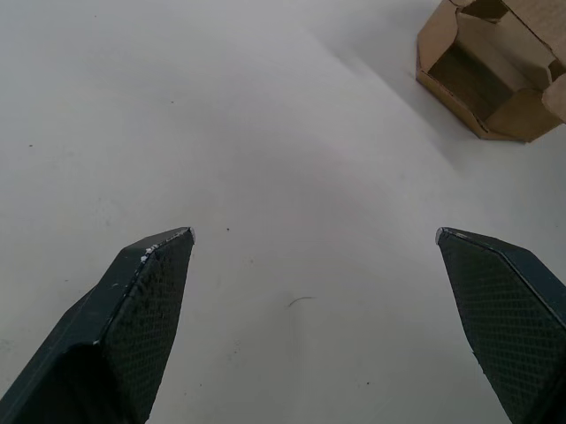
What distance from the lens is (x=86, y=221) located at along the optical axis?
12.2 centimetres

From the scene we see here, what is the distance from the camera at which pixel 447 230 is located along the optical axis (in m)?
0.096

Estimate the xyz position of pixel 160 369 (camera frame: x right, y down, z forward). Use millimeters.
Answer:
(-28, 36, 77)

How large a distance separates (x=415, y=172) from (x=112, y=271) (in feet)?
0.510

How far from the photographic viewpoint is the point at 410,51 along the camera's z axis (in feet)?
0.753

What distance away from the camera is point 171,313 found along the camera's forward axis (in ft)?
0.269

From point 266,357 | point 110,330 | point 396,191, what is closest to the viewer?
point 110,330

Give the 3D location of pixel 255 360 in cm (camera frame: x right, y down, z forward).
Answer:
(-1.0, 5.0, 11.5)

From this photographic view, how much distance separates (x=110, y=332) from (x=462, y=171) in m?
0.192

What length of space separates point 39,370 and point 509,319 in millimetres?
83

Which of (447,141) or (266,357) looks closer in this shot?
(266,357)

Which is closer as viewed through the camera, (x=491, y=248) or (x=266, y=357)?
(x=491, y=248)

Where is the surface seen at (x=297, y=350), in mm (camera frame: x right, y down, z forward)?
(5, 50, 123)

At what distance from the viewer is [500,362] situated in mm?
71

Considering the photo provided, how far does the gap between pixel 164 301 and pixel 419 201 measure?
134mm

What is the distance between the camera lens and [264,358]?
4.61 inches

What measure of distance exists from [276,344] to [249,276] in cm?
2.6

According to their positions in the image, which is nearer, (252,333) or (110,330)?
(110,330)

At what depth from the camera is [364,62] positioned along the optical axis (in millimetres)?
210

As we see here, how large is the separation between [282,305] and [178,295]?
0.051 m

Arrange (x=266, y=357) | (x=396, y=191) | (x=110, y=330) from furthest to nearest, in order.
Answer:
1. (x=396, y=191)
2. (x=266, y=357)
3. (x=110, y=330)

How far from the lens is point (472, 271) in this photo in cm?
8.3

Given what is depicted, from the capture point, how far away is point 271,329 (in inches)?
4.85
